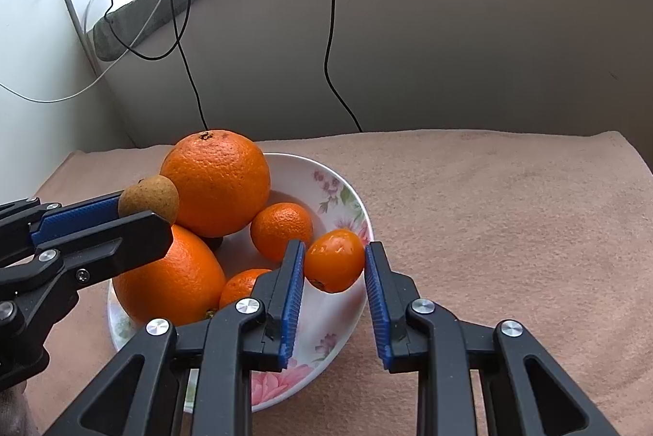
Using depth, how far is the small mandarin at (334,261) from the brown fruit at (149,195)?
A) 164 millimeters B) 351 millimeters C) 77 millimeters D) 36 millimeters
C

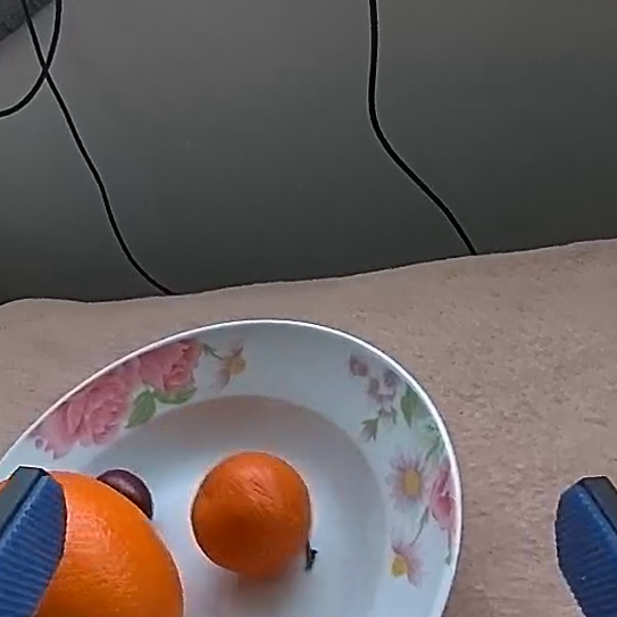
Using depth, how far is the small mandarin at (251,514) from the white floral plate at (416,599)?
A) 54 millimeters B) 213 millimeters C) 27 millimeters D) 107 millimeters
A

